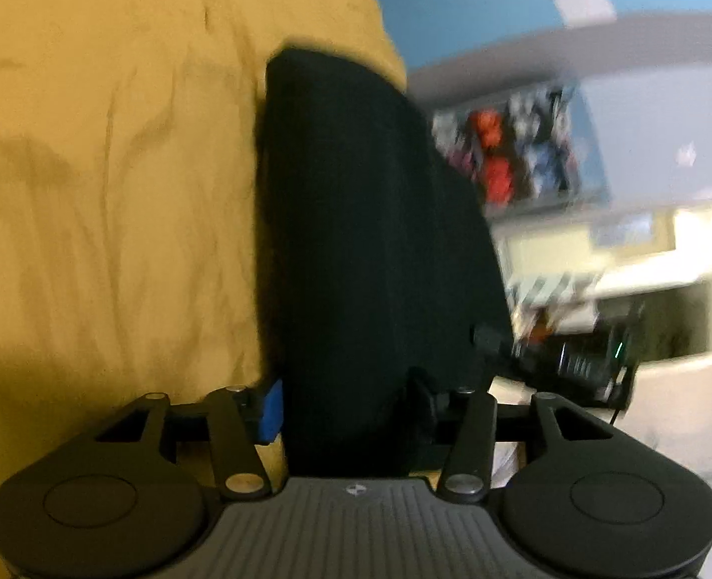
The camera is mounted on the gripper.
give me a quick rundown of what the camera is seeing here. a dark gripper is at the bottom of the view, right up against a black item that looks like fabric on a wrinkled yellow cloth. the room behind is tilted and blurry, with pale walls and a shelf or box holding some red, white and dark things.
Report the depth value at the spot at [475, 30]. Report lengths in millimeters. 1085 mm
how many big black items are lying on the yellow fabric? there's one big black item on the yellow fabric.
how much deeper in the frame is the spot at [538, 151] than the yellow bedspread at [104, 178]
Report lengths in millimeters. 1230 mm
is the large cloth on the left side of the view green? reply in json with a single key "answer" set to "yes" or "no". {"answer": "no"}
